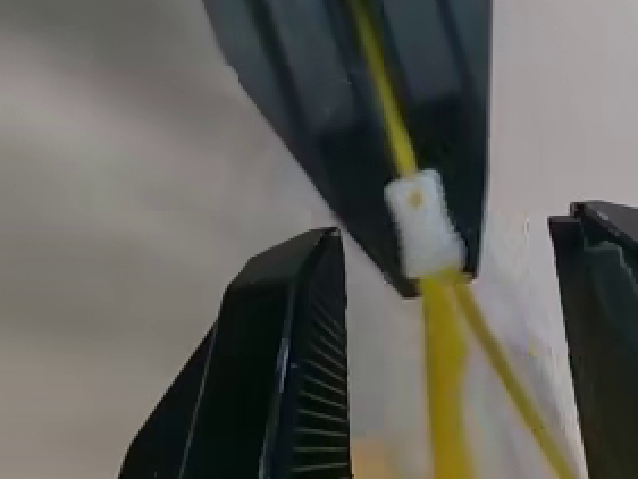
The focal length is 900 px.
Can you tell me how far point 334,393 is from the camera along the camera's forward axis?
8.2 centimetres

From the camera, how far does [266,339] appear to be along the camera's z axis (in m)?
0.075

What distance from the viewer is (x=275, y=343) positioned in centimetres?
7.5

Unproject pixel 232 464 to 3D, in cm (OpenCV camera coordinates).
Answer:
(-0.6, 1.6, 6.7)

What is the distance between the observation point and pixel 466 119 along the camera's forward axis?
0.115m

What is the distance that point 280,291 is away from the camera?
0.080 metres

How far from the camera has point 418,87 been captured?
113 mm

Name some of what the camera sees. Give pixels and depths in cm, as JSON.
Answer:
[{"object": "slider", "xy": [421, 223], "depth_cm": 11.5}]

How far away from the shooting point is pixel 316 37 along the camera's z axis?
0.372 ft

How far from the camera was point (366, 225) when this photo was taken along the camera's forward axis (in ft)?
0.395
